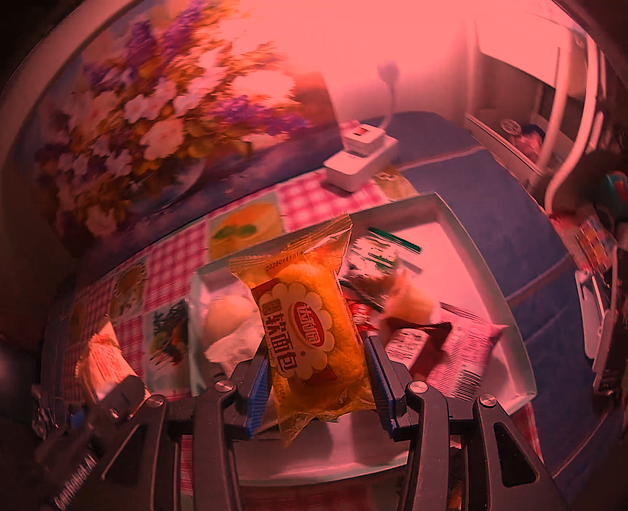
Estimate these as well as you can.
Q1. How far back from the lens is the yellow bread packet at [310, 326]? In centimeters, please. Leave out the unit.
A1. 9.7

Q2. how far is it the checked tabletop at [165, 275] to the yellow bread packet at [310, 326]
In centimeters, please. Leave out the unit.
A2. 30.9

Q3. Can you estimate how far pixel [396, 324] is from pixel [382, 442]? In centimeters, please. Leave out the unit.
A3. 10.2

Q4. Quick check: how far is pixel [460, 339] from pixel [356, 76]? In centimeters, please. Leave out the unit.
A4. 44.6

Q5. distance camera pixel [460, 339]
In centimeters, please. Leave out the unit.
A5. 15.2

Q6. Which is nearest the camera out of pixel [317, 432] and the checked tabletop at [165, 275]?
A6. pixel [317, 432]

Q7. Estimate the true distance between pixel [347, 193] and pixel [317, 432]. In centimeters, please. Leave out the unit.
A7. 27.3

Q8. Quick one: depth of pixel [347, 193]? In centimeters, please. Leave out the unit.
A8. 29.8

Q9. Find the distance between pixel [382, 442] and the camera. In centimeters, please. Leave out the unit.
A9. 16.0

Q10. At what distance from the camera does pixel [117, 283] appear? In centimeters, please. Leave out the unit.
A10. 33.7

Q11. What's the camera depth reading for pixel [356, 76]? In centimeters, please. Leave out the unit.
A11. 32.3

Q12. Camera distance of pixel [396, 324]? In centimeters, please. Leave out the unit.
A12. 18.2

